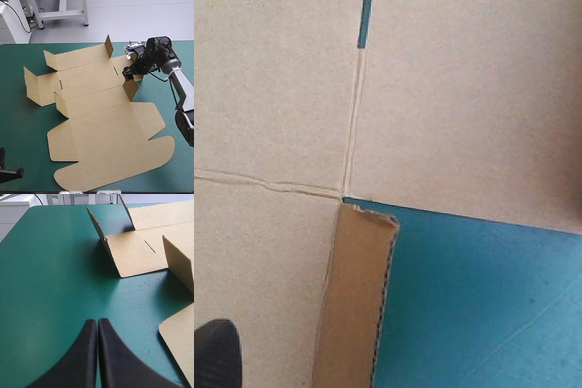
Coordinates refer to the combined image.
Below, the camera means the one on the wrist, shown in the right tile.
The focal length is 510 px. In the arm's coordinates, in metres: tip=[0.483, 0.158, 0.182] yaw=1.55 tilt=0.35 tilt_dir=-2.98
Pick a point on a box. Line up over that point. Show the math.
Box: pixel (474, 102)
Where the gripper would land: (428, 297)
Offset right in the image ≈ 0.017 m
Offset up in the image ≈ 0.081 m
Image right, in the arm's axes = (cos(yaw), sin(yaw)) = (cos(1.55), sin(1.55)) = (0.021, 1.000)
Image up, in the arm's axes = (-sin(yaw), cos(yaw)) = (-1.000, 0.021)
Move = offset right × image right + offset up × image up = 0.017 × (0.021, 1.000) + 0.081 × (-1.000, 0.021) = (-0.081, 0.019) m
Goal = tip + move = (0.483, 0.158) + (-0.081, 0.019) = (0.402, 0.177) m
Distance to move = √((-0.081)² + 0.019²) = 0.083 m
Lined up before the move (within 0.02 m)? 0.083 ≥ 0.02, so no
